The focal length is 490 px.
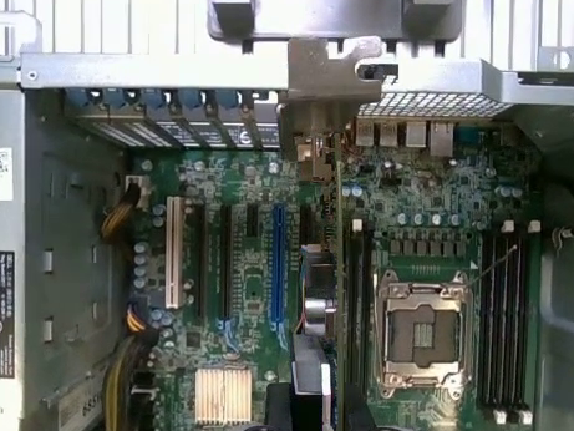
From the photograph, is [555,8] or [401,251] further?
[555,8]

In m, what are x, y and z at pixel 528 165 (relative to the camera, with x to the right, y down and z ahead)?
(0.189, -0.039, 0.389)

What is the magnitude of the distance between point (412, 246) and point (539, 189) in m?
0.110

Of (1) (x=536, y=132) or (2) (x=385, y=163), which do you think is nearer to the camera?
(1) (x=536, y=132)

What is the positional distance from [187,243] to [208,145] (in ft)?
0.254

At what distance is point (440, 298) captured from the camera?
0.381 metres

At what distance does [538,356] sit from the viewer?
1.244 ft

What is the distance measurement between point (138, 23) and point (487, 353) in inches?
15.19

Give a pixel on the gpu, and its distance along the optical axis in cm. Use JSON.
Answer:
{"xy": [310, 369], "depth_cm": 14.5}

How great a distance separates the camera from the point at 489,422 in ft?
1.250

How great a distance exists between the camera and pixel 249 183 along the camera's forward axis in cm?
38.6

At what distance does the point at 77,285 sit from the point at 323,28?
273 millimetres

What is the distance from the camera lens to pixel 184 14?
41.0 cm

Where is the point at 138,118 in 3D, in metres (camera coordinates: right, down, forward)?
(-0.085, -0.055, 0.285)

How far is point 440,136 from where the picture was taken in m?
0.358

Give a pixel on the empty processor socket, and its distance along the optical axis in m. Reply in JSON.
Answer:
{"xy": [418, 340], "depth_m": 0.382}

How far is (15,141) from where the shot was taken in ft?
0.797

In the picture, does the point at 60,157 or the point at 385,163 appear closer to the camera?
the point at 60,157

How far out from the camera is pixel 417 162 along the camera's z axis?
385mm
